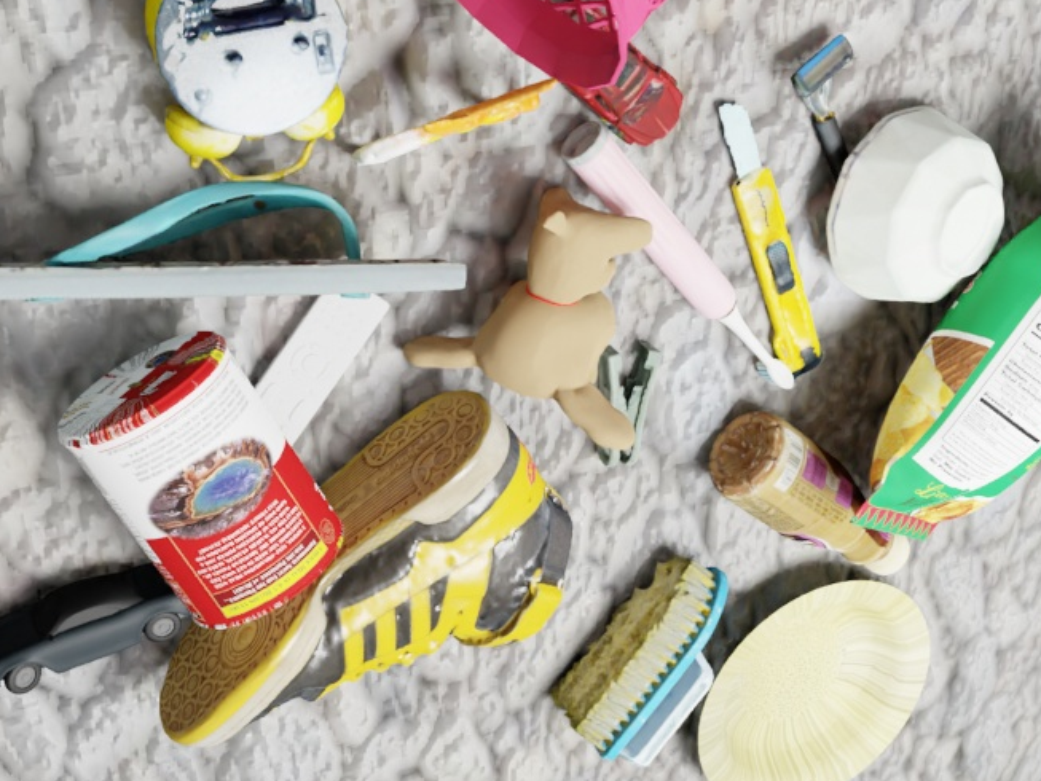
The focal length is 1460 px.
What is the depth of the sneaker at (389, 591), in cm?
79.2
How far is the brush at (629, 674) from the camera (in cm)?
92.3
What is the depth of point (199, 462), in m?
0.66
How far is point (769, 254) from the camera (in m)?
0.84
